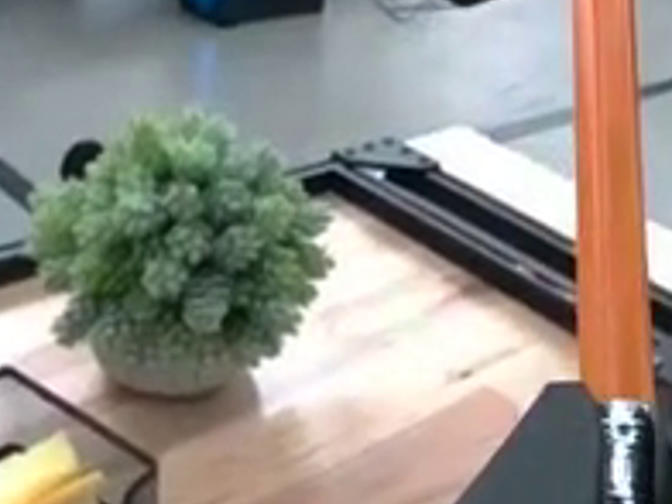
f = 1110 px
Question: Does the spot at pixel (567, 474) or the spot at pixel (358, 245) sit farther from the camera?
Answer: The spot at pixel (358, 245)

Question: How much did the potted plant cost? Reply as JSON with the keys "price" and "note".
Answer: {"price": null, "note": "I can't tell the plant's price from the photo."}

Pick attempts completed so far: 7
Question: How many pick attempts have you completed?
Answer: 7 pick attempts

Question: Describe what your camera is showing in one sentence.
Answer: A round green succulent-like plant in a pale pot sits on a light wooden surface edged with black rails, with a dark container holding something yellow in one corner and an upright orange bar on the right.

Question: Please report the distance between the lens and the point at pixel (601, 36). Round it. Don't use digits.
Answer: Thirteen centimetres

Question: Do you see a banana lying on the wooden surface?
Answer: No, there is no banana on the wooden surface.

